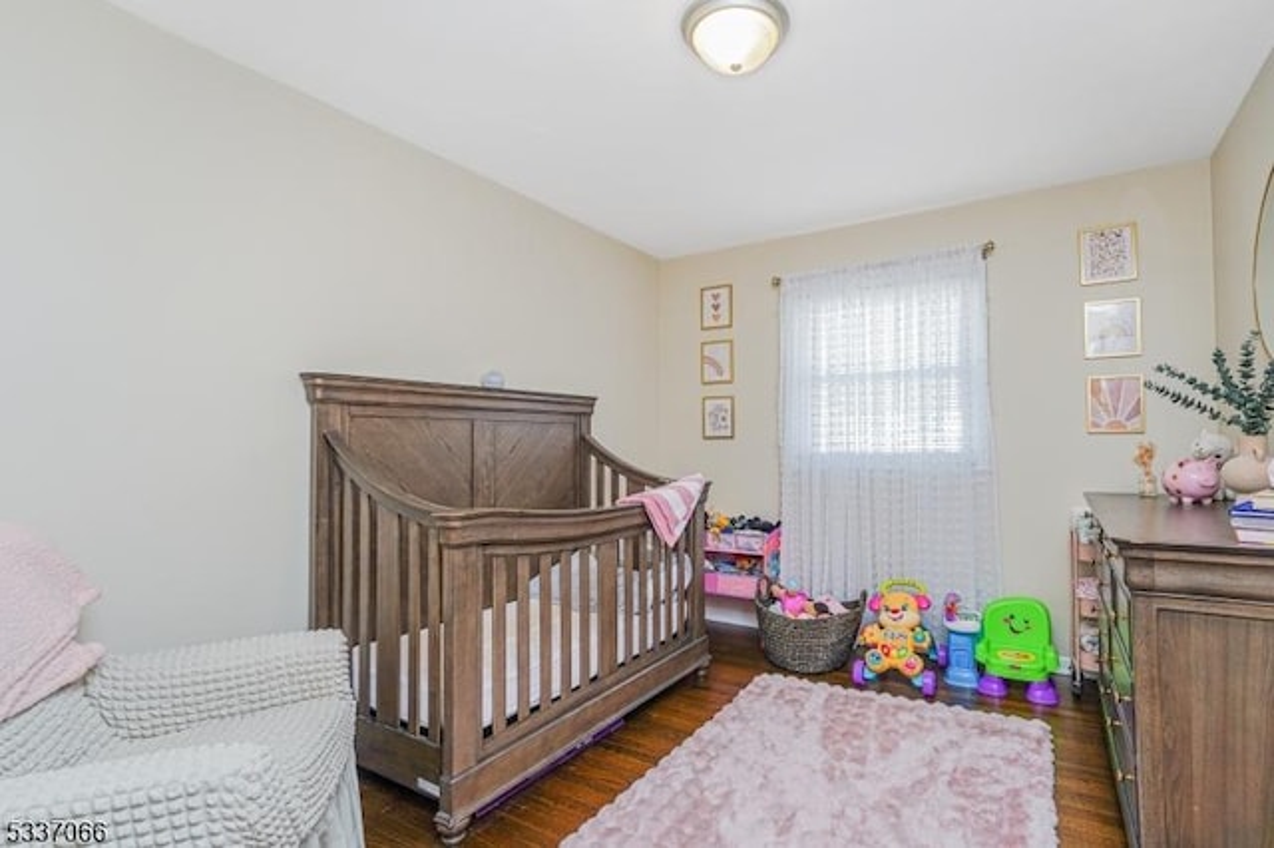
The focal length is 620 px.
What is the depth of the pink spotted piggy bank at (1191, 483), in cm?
217.2
